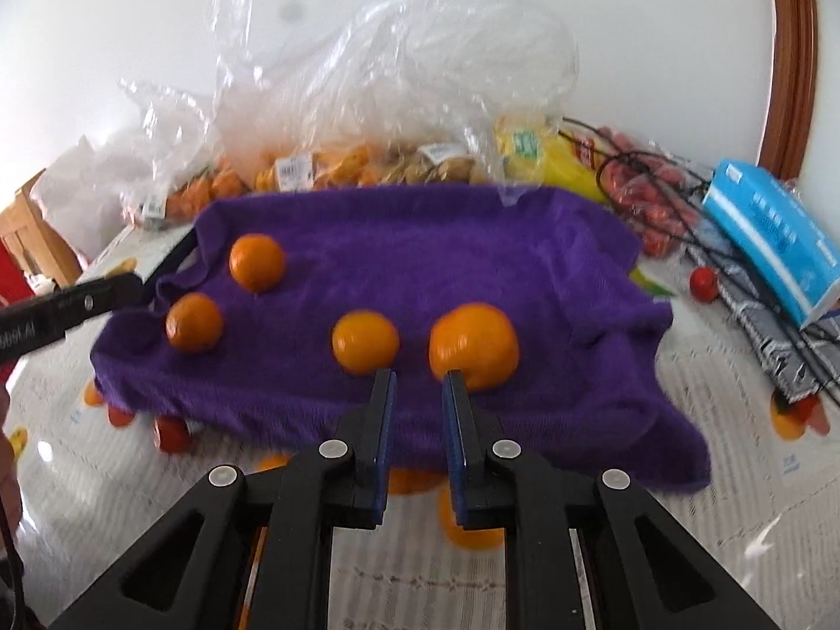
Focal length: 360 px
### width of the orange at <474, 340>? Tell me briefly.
In reality, the orange at <474, 340> is 4.3 cm wide.

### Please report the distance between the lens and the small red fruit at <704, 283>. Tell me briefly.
The camera sees the small red fruit at <704, 283> at a depth of 20.5 cm.

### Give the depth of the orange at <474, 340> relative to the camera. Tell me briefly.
Relative to the camera, the orange at <474, 340> sits at a depth of 16.0 cm.

